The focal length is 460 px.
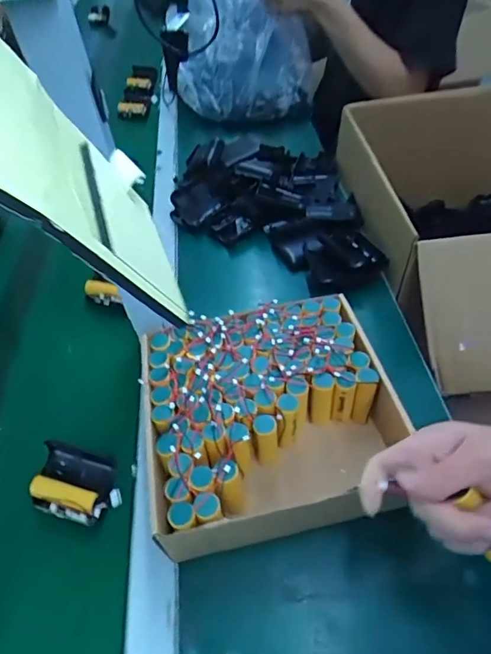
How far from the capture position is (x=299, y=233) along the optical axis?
682 mm

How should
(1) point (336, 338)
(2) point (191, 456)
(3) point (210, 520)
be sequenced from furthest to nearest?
(1) point (336, 338) → (2) point (191, 456) → (3) point (210, 520)

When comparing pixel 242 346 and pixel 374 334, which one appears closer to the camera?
pixel 242 346

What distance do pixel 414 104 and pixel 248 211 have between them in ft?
1.11

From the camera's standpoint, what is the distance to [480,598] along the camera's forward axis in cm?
38.4

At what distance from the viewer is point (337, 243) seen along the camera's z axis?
65.3 centimetres

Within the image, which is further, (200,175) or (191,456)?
(200,175)

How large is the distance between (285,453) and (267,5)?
80.6 cm

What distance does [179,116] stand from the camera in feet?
3.60

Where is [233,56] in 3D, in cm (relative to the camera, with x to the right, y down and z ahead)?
(-2.7, -59.7, 101.7)

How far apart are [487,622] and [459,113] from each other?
78.1cm

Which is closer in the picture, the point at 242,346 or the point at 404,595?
the point at 404,595

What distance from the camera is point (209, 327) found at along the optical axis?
510 millimetres

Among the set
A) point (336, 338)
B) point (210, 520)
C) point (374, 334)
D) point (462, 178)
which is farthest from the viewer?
point (462, 178)

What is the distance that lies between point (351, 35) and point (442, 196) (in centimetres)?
39.0

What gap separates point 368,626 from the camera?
38.0 cm

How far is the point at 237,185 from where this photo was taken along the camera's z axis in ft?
2.60

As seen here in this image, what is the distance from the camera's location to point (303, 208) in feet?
2.35

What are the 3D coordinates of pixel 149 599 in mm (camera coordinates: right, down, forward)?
(-84, 240, 405)

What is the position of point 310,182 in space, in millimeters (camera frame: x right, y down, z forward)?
(111, -246, 783)

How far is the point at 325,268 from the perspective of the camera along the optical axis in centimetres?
62.5

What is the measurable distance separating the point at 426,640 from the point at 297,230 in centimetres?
50.7

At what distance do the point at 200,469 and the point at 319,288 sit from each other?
0.32 m
